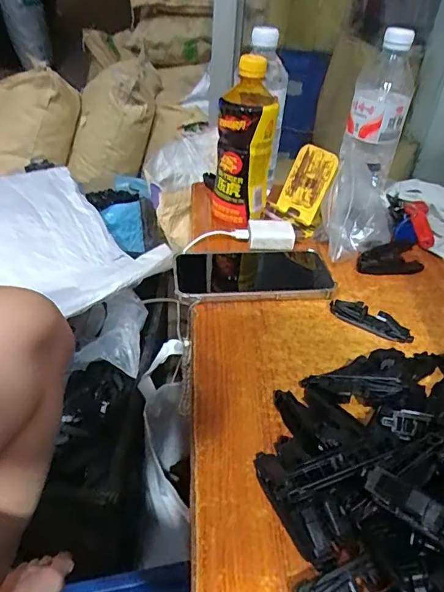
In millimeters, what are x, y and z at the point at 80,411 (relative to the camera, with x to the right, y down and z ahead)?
(-234, 190, 757)

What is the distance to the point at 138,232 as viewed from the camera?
1.059 metres

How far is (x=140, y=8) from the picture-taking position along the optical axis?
5.810 feet

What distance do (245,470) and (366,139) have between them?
445 millimetres

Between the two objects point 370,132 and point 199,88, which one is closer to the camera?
point 370,132

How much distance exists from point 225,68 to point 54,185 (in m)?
0.541

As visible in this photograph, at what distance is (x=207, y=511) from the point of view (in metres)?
0.292

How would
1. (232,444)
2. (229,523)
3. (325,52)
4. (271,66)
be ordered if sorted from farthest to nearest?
(325,52) → (271,66) → (232,444) → (229,523)

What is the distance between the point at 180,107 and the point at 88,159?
323 millimetres

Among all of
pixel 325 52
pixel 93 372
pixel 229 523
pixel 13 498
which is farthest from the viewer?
pixel 325 52

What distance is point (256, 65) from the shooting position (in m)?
0.479

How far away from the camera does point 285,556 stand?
27.4 cm

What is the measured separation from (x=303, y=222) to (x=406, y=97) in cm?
19.9

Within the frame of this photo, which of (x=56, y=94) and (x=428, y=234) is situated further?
(x=56, y=94)

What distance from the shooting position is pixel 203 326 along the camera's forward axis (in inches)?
17.08

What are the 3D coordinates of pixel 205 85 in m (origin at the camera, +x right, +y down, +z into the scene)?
(-0.047, -0.583, 1.269)

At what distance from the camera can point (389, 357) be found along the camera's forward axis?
39.7cm

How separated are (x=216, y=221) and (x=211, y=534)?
0.394 metres

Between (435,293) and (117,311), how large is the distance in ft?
1.821

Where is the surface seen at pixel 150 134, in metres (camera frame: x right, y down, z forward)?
(-0.220, -0.495, 1.404)

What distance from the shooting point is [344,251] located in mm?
537

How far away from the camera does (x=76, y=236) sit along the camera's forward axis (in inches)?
36.49

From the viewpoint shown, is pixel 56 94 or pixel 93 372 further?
pixel 56 94
